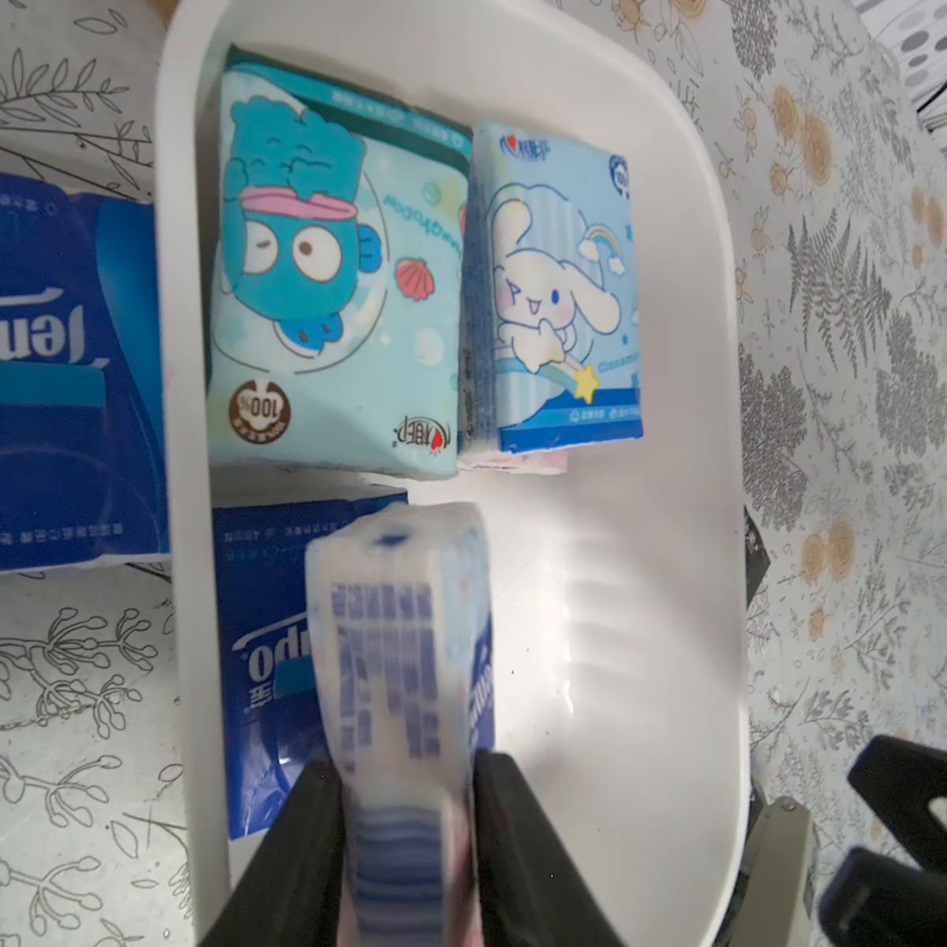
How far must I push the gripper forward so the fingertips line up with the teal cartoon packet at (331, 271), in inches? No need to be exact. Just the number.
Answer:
2
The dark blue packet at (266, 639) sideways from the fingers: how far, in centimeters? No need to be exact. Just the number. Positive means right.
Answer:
-3
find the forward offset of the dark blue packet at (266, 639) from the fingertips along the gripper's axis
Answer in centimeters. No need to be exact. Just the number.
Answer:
3
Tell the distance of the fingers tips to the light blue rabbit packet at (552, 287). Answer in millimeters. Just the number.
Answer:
106
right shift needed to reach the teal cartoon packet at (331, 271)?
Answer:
No.
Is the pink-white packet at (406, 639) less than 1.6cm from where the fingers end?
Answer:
No.
